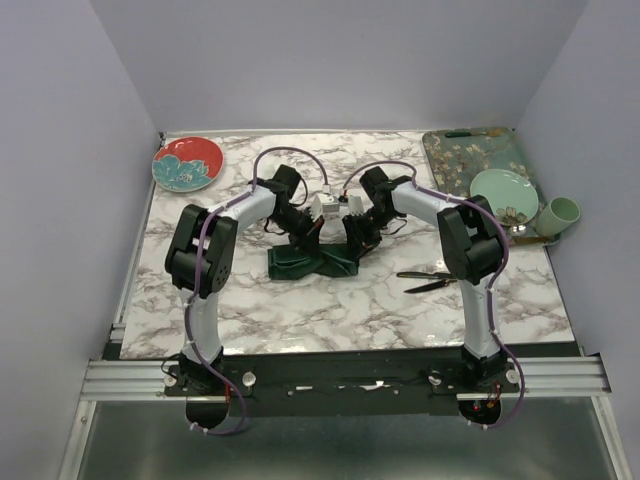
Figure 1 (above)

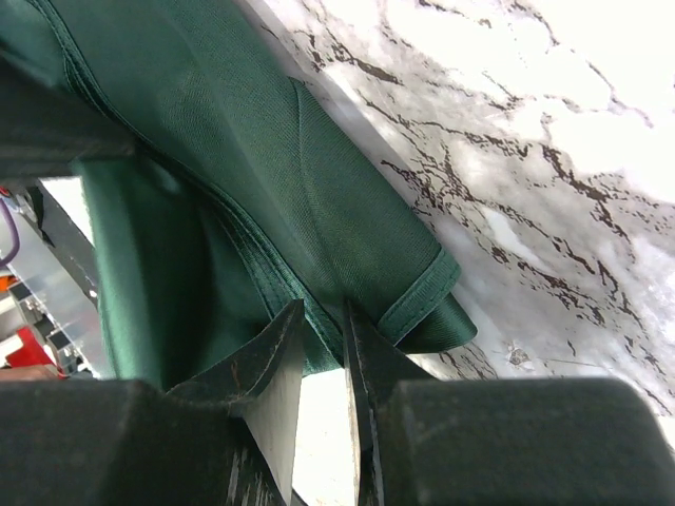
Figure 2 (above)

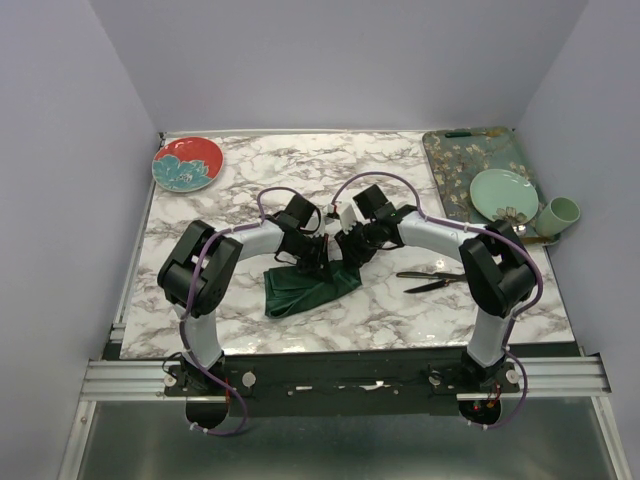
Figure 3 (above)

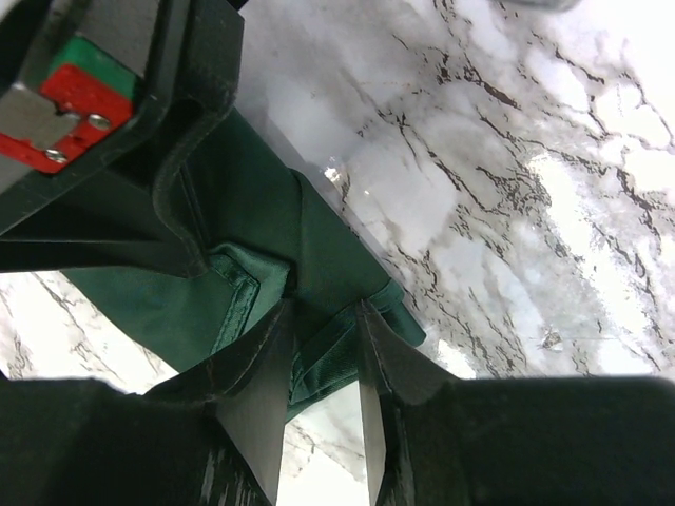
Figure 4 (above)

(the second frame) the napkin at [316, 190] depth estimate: 4.6 inches
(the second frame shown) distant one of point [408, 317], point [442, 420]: Point [408, 317]
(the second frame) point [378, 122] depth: 4.2 inches
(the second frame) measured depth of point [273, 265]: 5.9 inches
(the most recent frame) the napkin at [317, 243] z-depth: 5.9 inches
